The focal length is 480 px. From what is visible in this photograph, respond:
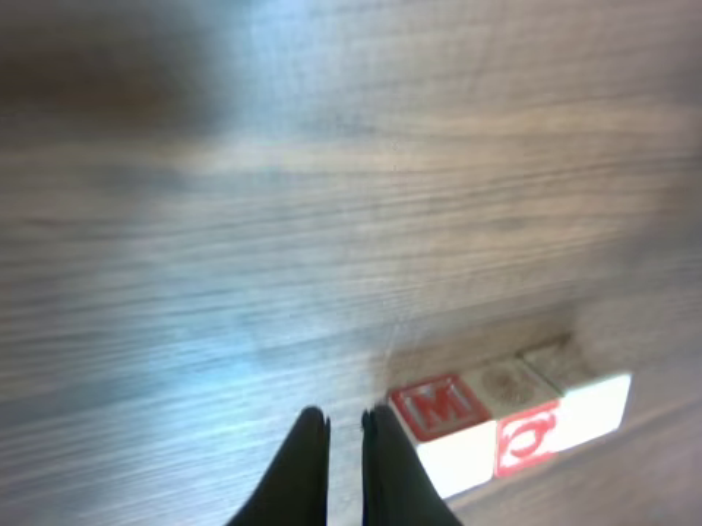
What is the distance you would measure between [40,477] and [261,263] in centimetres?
10.6

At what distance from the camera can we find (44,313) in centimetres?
13.7

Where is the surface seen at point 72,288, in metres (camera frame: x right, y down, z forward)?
(-0.082, 0.008, 0.137)

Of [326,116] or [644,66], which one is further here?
[644,66]

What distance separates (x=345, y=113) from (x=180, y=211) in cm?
5.8

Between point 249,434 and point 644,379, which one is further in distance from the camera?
point 644,379

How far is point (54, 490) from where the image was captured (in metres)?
0.161

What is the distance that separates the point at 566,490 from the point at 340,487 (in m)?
0.143

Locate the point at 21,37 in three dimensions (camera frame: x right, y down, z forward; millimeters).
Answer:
(-79, -54, 111)

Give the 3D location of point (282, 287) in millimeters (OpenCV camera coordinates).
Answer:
(-23, 8, 160)

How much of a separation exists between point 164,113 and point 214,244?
4.1cm

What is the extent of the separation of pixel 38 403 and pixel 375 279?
11.8cm

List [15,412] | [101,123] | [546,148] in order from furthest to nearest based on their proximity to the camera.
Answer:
[546,148], [15,412], [101,123]

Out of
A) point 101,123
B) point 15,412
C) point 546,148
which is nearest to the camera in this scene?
point 101,123

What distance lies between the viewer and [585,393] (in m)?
0.189

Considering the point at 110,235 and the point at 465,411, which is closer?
the point at 110,235

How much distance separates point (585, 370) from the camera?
0.214 metres

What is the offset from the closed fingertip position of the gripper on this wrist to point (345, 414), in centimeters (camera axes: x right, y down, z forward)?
(0.1, 2.7, 9.7)

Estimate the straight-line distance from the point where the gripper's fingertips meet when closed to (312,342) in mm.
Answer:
79

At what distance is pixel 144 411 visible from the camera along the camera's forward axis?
161mm

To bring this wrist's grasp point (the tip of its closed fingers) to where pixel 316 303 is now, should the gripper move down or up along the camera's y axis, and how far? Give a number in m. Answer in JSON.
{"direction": "up", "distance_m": 0.020}

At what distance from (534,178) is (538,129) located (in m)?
0.018

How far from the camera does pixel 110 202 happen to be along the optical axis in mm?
132

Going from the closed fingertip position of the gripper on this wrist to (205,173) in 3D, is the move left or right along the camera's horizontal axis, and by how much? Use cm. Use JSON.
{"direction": "left", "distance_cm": 3.9}

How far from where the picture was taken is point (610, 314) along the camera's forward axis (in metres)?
0.222

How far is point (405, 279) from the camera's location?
0.176 metres

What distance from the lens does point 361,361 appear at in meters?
0.184
